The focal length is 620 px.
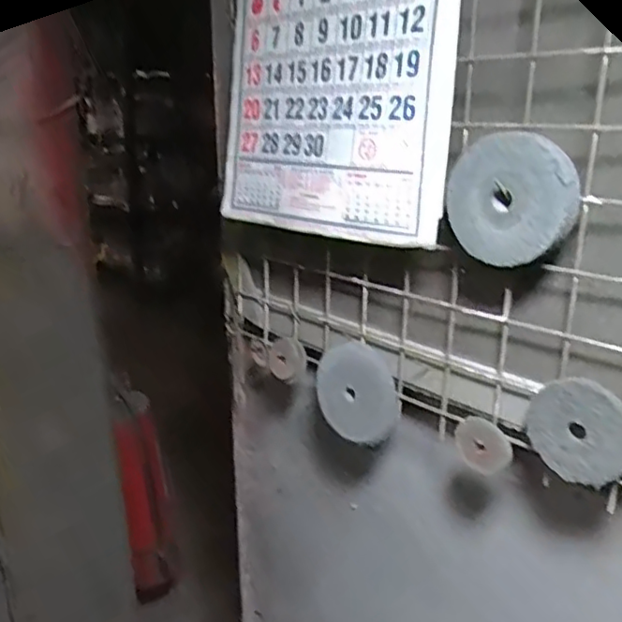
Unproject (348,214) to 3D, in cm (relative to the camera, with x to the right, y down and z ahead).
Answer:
(3.6, -9.1, 58.0)

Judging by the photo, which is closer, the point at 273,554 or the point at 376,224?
the point at 376,224

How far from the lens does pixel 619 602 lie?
1.934 ft

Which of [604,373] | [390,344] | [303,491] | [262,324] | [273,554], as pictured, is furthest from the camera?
[273,554]

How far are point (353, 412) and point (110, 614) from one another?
1.573 m

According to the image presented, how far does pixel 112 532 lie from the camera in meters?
1.836

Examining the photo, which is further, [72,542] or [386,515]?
[72,542]

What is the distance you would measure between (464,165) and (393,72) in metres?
0.103

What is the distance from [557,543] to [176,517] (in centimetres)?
144.6

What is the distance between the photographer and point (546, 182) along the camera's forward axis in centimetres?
46.2

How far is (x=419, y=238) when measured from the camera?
546mm

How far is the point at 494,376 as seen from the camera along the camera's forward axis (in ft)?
1.837

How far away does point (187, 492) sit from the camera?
1861mm

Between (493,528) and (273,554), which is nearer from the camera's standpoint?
(493,528)

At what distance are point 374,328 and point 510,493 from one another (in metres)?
0.217

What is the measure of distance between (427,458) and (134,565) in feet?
4.945

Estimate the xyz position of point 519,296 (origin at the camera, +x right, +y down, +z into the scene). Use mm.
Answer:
(180, -13, 535)

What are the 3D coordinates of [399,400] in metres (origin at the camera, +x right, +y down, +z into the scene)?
(0.093, 0.094, 0.648)

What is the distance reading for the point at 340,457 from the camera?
2.572 ft

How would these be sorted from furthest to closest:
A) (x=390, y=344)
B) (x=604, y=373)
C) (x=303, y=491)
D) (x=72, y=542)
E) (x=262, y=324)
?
(x=72, y=542) > (x=303, y=491) > (x=262, y=324) > (x=390, y=344) > (x=604, y=373)

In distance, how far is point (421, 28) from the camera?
511 millimetres

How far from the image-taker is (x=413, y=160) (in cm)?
53.4

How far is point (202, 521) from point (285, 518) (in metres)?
1.050
